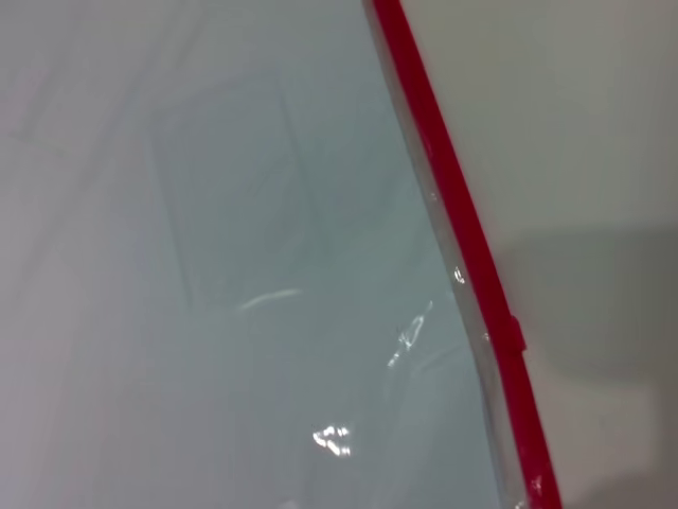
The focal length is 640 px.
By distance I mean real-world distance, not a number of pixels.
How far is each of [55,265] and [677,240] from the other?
0.253 m

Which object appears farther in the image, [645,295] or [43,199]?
[43,199]

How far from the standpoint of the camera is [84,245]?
0.293 metres

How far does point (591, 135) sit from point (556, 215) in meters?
0.031

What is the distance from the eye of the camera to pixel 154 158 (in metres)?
0.288

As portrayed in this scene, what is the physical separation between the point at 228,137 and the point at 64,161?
87mm

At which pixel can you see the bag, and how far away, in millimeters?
(277,298), 254 millimeters

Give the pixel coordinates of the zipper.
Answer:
(456, 212)

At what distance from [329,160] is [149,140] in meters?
0.088

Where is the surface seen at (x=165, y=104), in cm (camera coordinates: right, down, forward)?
(-7.5, -6.9, 29.2)

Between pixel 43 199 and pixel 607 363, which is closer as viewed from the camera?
pixel 607 363

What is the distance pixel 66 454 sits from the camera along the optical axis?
0.899ft

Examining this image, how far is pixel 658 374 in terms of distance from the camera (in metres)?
0.205

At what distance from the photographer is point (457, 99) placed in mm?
244

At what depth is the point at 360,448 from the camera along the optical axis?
233mm

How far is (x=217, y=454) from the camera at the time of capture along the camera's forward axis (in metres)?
0.252

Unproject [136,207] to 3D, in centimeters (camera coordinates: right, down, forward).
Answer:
(-8.7, -2.2, 28.7)

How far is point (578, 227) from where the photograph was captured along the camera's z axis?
0.726ft
